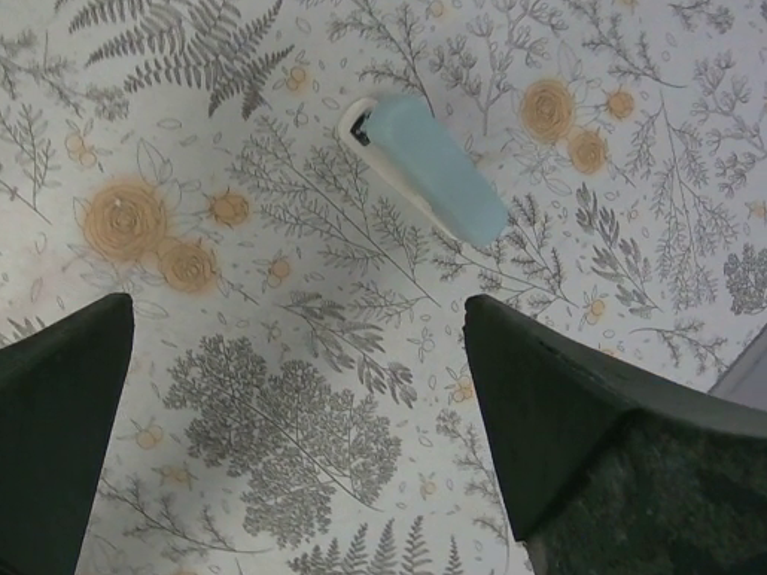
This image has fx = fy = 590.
real length of the pale blue stapler @ (395, 133)	11 centimeters
